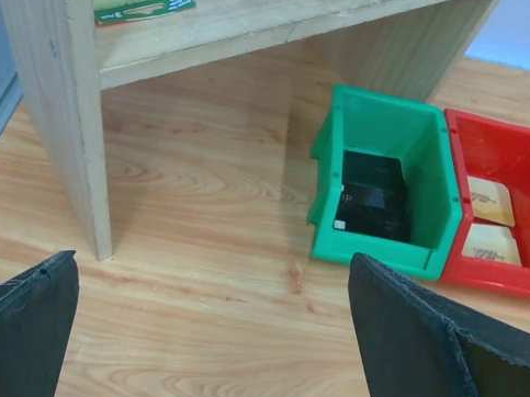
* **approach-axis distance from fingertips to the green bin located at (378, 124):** 311 mm
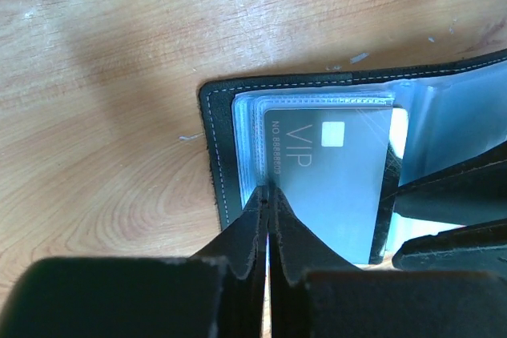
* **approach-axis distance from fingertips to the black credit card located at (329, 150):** 8 mm
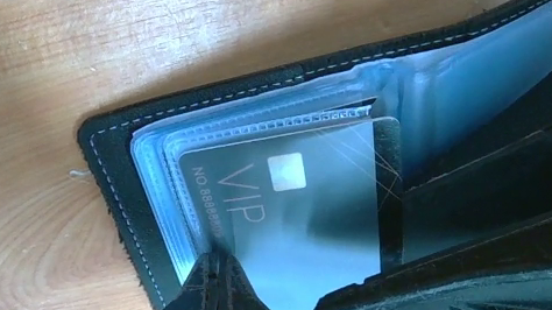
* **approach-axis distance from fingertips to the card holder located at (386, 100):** 21 mm
